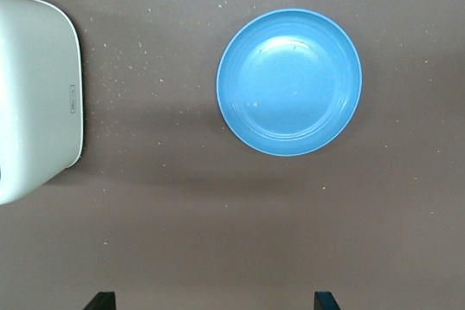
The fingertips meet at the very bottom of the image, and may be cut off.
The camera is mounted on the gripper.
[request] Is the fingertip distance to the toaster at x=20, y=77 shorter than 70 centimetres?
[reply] yep
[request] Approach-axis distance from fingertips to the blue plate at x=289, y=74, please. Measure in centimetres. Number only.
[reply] 32.3
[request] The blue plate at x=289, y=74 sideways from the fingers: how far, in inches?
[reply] right 3.3
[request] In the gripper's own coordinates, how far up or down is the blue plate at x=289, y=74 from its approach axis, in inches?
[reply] up 6.7
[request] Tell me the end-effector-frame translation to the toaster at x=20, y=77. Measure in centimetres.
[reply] left 20.8, up 14.1, forward 18.2
